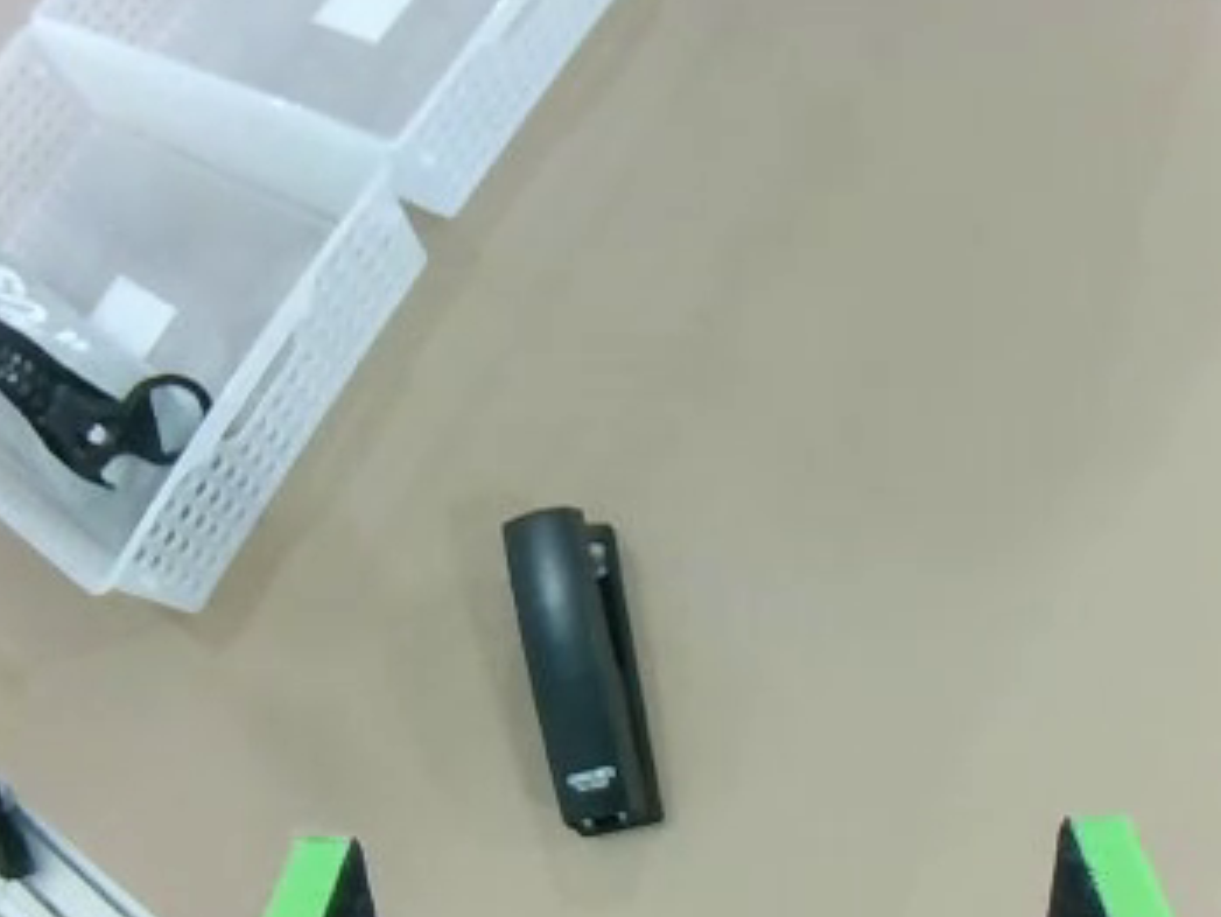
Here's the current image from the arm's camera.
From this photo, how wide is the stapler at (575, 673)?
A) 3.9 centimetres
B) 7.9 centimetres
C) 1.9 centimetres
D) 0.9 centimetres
A) 3.9 centimetres
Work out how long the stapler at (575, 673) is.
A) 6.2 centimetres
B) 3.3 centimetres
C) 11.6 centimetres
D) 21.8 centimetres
C) 11.6 centimetres
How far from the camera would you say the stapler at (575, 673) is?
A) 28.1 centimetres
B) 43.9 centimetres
B) 43.9 centimetres
